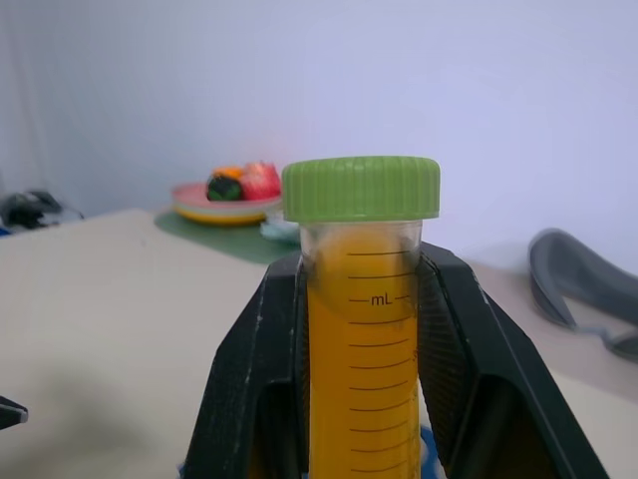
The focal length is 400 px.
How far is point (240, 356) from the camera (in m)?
0.063
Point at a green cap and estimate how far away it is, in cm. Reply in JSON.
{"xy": [353, 189], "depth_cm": 7.6}
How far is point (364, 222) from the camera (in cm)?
7.7
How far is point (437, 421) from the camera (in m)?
0.075
